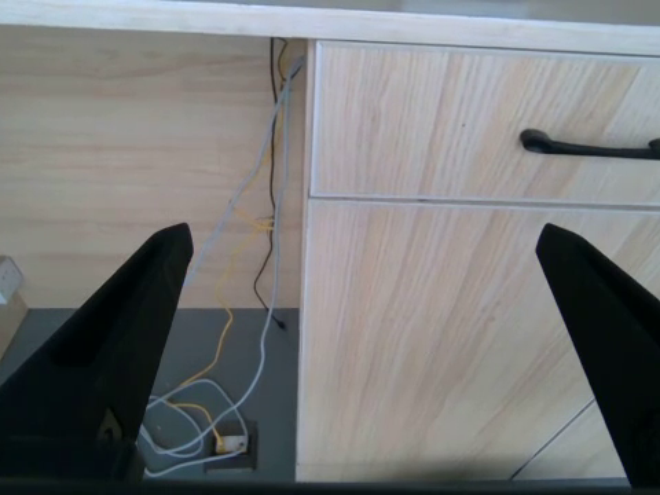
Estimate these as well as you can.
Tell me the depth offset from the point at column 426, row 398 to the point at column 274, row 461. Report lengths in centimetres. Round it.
40
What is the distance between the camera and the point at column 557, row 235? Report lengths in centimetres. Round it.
12
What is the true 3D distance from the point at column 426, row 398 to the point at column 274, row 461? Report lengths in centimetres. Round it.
54
